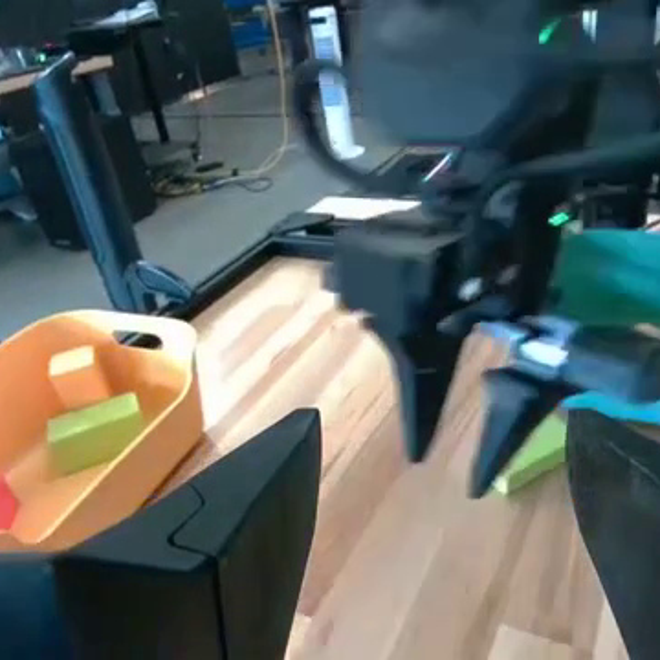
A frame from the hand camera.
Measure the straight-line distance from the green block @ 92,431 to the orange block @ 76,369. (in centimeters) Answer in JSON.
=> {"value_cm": 4.5}
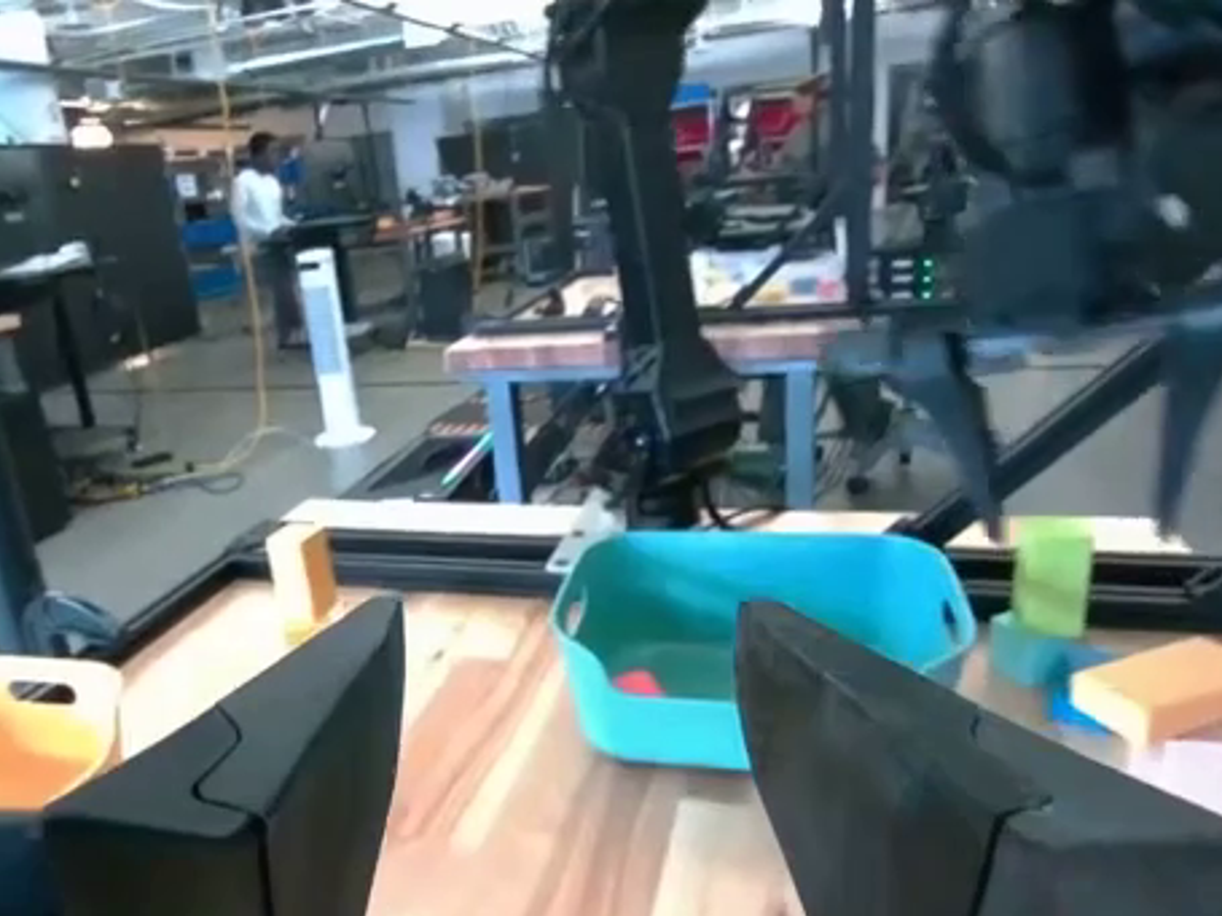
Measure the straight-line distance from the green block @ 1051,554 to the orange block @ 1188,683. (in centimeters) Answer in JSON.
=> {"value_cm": 17.0}
